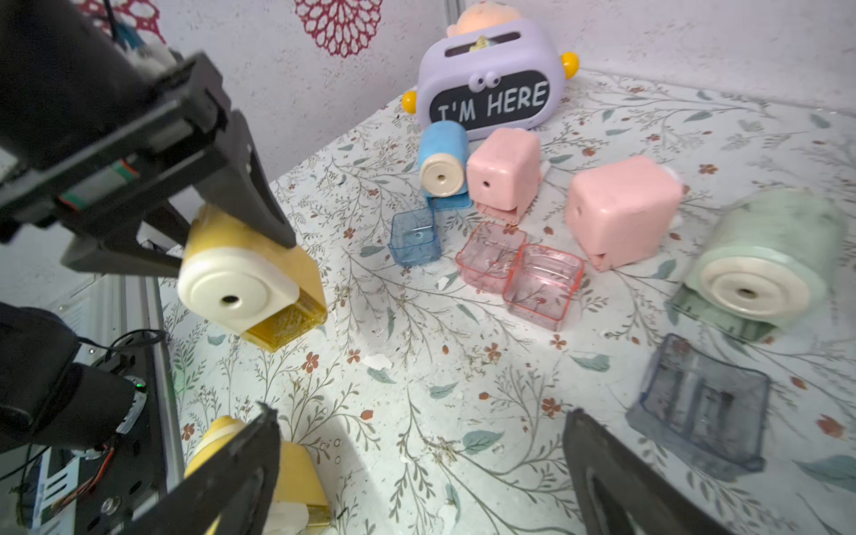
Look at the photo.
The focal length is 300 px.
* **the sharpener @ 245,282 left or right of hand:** Left.
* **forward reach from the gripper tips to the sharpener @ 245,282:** 7.7 cm.
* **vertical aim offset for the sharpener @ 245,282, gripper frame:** Up: 0.7 cm.
